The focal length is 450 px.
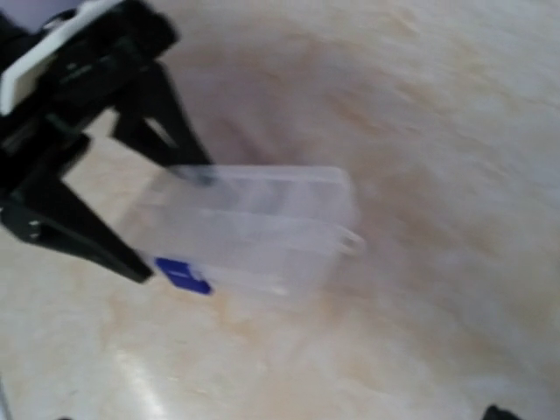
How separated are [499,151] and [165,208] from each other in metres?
0.239

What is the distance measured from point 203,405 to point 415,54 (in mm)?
333

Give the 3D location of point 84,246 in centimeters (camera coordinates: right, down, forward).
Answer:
(-9.5, 1.8, 21.2)

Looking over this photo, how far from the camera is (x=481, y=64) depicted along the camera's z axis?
35.2 cm

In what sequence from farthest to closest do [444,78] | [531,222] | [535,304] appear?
[444,78] > [531,222] > [535,304]

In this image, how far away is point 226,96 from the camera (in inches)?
16.36

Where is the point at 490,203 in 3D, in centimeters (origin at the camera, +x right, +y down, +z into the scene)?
(14.8, -0.5, 29.1)

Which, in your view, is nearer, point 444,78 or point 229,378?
point 229,378

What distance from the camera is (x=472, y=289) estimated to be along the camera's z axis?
10.48 inches

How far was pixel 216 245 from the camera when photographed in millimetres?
195

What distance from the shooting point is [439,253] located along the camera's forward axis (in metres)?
0.284

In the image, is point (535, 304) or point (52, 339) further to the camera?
point (52, 339)

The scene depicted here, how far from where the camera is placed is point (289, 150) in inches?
14.25

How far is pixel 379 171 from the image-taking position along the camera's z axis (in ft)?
1.078

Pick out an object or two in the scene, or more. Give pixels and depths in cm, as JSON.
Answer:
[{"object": "pill box", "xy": [263, 227], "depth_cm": 19.3}]

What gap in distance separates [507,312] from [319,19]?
33.3 centimetres

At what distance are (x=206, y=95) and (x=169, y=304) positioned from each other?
0.685ft

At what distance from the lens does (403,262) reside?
0.947ft
